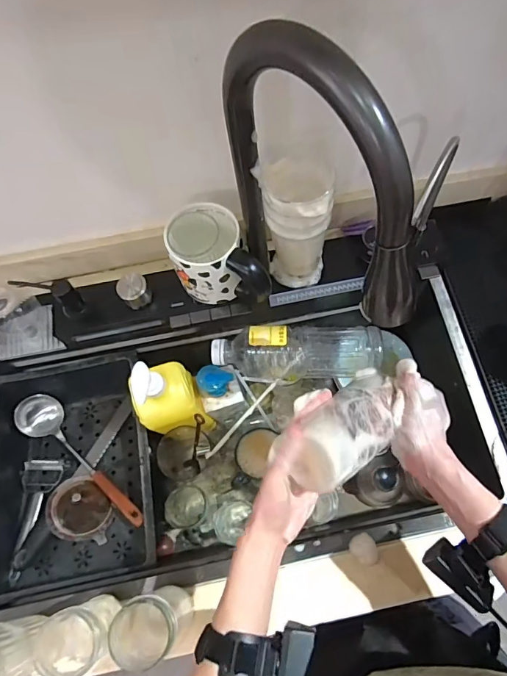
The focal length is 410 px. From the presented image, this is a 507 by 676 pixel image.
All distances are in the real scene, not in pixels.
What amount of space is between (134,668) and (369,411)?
0.338m

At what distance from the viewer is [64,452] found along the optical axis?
686 mm

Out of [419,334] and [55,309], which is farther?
[419,334]

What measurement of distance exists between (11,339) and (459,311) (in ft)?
2.200

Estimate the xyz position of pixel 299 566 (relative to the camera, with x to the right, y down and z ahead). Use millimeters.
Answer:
(58, 287, 489)

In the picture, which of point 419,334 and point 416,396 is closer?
point 416,396

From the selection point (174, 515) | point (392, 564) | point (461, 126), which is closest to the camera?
point (392, 564)

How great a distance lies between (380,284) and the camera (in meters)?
0.365

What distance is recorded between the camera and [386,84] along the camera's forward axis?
0.513m

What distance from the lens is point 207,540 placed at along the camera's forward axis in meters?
0.687

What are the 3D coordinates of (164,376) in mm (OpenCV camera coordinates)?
(-120, 56, 583)

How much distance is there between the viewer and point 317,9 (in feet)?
1.464

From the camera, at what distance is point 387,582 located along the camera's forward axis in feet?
1.573

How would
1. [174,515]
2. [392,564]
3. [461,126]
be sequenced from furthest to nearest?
[174,515] → [461,126] → [392,564]

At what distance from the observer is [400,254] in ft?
1.129

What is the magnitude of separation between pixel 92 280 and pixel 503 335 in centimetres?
64.6

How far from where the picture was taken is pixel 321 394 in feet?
1.439

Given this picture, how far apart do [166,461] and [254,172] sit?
1.594 feet

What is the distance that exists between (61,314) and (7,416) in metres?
0.200

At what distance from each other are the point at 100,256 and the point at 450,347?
556mm

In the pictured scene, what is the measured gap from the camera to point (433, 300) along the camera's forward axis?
2.075 ft

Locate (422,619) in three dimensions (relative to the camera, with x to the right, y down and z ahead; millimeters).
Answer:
(201, 334, 446)

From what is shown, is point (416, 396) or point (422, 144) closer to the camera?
point (416, 396)
